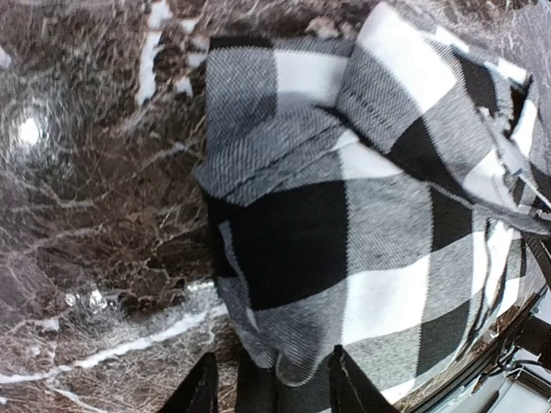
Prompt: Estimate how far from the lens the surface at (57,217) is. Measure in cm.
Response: 8.7 centimeters

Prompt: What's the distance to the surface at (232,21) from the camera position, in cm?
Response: 9.4 centimeters

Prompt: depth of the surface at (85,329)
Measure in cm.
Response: 9.9 centimeters

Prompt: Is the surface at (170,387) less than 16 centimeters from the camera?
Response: yes

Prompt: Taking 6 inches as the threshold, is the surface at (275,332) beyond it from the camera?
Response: no

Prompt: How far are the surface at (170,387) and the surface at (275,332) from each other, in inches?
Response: 3.0 inches

